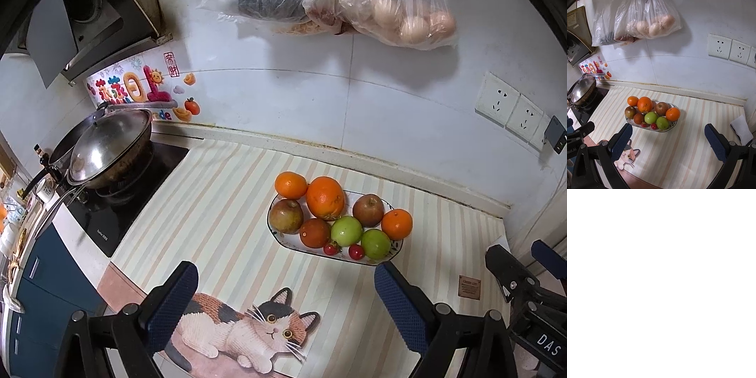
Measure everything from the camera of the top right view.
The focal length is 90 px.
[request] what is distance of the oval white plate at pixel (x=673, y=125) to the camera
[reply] 37.2 cm
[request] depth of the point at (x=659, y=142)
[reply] 34.7 cm
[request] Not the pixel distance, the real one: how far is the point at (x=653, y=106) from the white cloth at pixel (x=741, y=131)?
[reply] 47.6 cm
